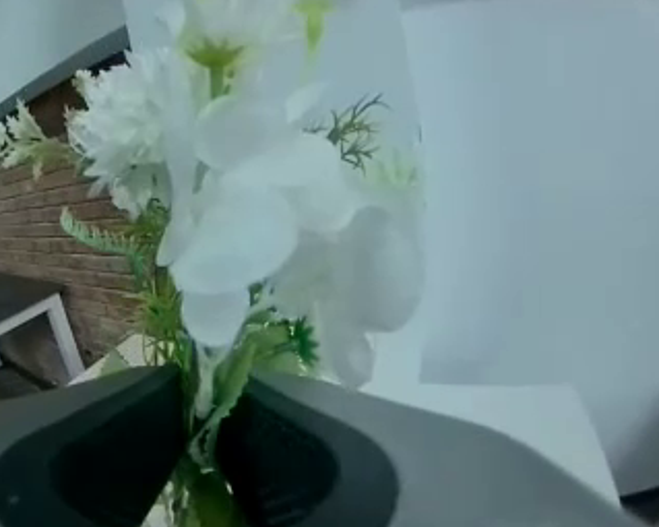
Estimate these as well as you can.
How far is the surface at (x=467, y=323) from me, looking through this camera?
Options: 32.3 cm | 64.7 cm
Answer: 64.7 cm
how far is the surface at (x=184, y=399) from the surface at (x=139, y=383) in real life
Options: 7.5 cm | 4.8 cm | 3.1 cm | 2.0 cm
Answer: 2.0 cm
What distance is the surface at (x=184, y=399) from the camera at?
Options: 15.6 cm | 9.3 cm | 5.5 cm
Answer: 9.3 cm
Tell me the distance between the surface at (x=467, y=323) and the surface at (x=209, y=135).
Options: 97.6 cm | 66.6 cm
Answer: 66.6 cm
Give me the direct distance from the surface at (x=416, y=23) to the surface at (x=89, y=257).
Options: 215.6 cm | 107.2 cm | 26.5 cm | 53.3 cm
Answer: 107.2 cm
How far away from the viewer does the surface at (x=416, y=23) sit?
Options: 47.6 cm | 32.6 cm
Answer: 47.6 cm
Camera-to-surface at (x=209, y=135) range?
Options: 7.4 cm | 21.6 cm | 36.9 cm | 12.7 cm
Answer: 7.4 cm
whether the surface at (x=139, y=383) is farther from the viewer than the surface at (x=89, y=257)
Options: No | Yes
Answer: No
